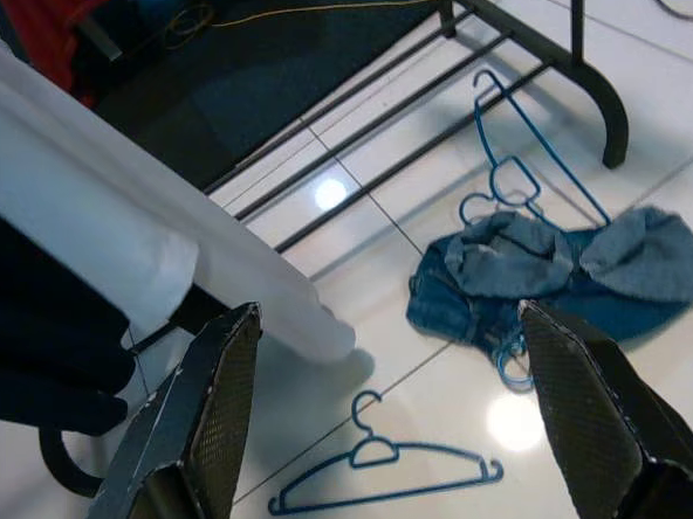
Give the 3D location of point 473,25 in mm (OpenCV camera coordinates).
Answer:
(277, -511, 1015)

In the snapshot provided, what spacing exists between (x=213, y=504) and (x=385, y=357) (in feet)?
2.250

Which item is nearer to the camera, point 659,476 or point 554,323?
point 659,476

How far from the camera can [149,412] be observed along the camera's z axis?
0.077 metres

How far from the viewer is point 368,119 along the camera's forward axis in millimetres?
1017

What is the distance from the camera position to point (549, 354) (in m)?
0.098

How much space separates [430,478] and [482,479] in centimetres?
7.2

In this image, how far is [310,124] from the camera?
1071 mm

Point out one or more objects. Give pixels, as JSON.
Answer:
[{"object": "blue hanger", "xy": [388, 466]}]

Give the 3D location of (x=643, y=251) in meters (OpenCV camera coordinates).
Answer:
(0.421, -0.011, 0.658)

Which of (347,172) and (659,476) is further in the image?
(347,172)

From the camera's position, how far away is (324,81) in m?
1.153

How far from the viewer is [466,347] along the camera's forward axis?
28.05 inches

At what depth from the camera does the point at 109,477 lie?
6.8 centimetres

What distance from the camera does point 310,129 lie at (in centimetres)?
107.3

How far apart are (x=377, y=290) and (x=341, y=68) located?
63.2 cm

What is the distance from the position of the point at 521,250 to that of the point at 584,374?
692mm

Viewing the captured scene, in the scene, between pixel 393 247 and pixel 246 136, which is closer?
pixel 393 247
